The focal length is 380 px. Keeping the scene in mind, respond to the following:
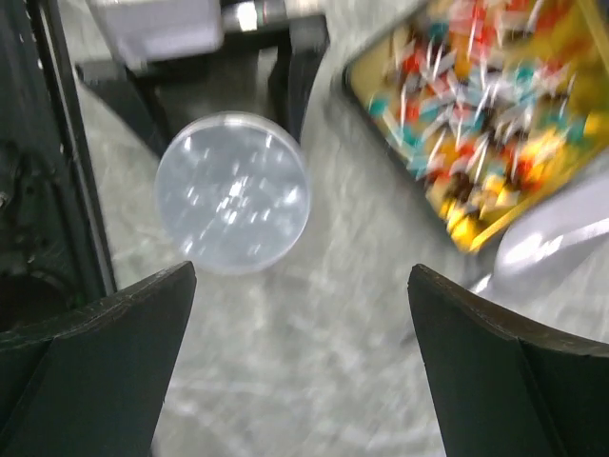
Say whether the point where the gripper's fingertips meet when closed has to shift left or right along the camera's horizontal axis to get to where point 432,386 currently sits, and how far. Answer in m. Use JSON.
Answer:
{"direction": "right", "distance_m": 0.044}

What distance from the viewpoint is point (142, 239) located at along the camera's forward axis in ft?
0.99

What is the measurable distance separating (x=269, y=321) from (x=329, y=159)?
0.501 feet

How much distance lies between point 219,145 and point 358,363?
0.26 meters

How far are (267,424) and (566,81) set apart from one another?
0.41m

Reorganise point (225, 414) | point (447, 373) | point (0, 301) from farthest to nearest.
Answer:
point (225, 414) → point (0, 301) → point (447, 373)

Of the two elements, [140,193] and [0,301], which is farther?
[140,193]

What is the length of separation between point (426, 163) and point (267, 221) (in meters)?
0.16

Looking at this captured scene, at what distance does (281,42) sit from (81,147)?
17.8 cm

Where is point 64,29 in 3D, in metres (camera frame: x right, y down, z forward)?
(-0.172, -0.137, 0.257)

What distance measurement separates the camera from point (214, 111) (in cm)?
28.4

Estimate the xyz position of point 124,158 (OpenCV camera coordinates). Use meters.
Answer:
(-0.143, -0.052, 0.283)

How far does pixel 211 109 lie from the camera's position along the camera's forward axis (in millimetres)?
283

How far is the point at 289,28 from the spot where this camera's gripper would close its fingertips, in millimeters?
123

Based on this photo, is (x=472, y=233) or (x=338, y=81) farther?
(x=472, y=233)

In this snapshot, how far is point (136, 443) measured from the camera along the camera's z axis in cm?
10.4

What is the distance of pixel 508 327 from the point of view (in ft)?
0.27

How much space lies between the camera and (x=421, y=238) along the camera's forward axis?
1.108ft

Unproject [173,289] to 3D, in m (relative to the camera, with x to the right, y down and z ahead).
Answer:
(-0.048, 0.022, 0.130)

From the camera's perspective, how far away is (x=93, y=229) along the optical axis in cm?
29.6

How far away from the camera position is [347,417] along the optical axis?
0.38 metres

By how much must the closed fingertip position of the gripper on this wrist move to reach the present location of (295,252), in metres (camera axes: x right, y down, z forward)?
(-0.009, 0.004, 0.174)

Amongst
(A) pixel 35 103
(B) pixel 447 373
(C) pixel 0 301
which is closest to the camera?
(B) pixel 447 373

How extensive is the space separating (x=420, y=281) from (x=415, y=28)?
227mm

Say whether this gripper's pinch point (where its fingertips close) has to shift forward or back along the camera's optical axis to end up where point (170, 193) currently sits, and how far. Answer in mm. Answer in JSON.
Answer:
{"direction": "forward", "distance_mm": 46}

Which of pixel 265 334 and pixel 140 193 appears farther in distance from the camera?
pixel 265 334

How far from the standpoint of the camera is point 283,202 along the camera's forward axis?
0.674ft
